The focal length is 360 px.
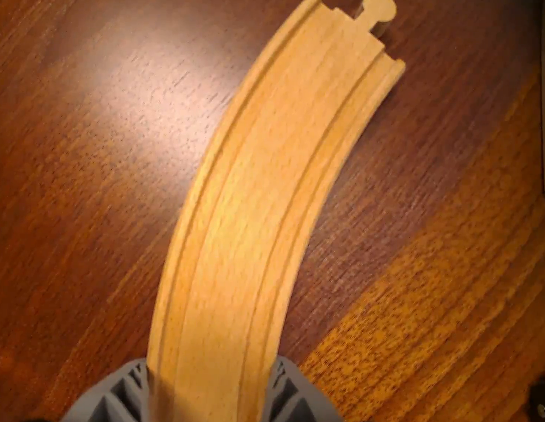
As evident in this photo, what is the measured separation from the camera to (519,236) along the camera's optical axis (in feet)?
0.433

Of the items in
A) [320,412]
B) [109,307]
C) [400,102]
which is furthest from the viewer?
[400,102]

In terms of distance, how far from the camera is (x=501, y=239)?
0.131 meters

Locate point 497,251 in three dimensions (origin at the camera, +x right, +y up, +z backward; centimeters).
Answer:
(8.0, -1.3, -13.0)

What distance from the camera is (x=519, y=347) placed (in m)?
0.127

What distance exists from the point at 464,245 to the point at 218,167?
3.48 inches

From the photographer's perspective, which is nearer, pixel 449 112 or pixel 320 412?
pixel 320 412

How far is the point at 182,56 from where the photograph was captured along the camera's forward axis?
128mm

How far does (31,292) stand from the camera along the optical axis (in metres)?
0.111

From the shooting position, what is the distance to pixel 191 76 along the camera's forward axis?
0.417 feet

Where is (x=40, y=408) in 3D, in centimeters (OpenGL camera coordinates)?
(-8.3, -7.1, -10.5)

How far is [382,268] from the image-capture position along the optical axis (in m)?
0.125

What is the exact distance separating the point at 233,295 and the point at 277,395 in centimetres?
3.1

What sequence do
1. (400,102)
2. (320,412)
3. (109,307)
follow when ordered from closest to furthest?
(320,412) → (109,307) → (400,102)

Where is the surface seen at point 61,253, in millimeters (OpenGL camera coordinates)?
(-73, -13, -114)

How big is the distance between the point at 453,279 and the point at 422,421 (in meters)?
0.051

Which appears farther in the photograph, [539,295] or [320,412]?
[539,295]

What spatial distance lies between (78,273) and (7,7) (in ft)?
0.373

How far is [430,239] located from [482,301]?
2.9cm

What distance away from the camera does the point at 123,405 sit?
8.1 cm

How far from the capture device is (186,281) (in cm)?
10.5

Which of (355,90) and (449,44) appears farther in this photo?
(449,44)

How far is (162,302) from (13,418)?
0.079 m
